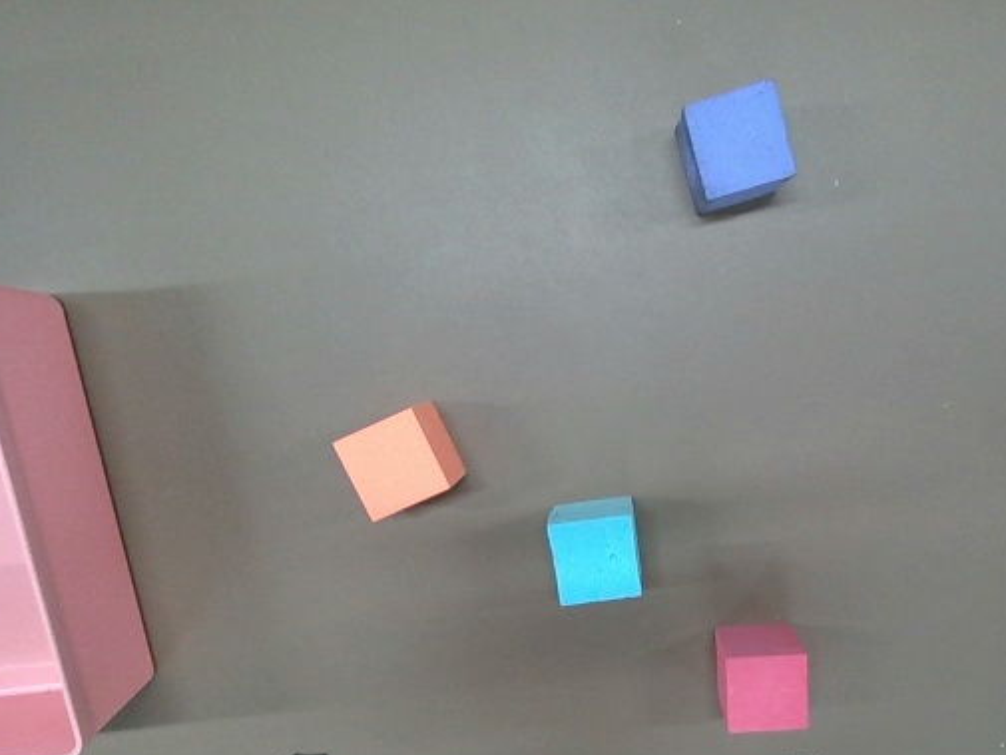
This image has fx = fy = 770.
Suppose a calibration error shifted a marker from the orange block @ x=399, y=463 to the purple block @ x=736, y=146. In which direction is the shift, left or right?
Right
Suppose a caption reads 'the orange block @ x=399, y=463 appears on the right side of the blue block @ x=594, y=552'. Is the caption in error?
Yes
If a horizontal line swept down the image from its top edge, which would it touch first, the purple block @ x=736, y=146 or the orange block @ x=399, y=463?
The purple block
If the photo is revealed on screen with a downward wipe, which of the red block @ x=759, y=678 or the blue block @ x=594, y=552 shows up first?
The blue block
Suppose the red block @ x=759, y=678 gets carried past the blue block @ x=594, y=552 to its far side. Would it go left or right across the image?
Left
